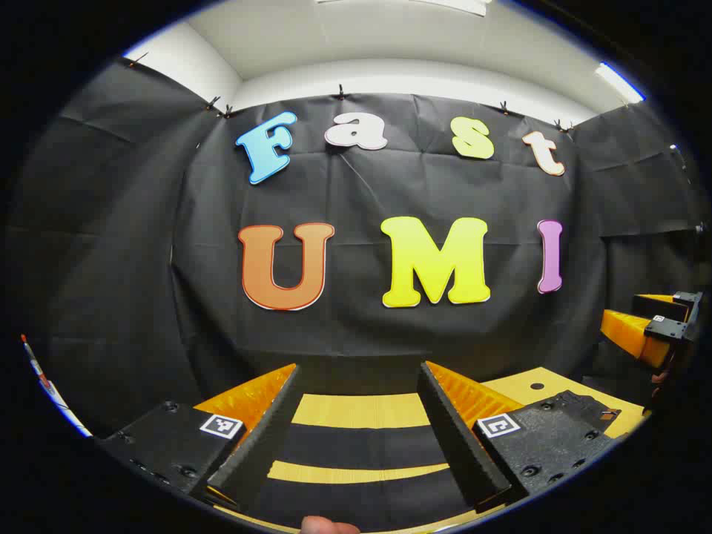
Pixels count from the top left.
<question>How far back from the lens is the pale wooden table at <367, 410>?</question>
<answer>56.9 cm.</answer>
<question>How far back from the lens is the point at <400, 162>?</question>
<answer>73.0 cm.</answer>
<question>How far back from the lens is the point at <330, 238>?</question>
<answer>70.9 cm.</answer>
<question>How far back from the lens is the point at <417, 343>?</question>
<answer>66.1 cm.</answer>
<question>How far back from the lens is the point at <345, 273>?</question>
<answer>69.3 cm.</answer>
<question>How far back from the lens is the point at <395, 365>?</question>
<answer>65.8 cm.</answer>
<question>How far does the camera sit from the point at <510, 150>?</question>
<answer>72.2 cm.</answer>
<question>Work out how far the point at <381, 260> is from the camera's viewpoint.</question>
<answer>69.3 cm.</answer>
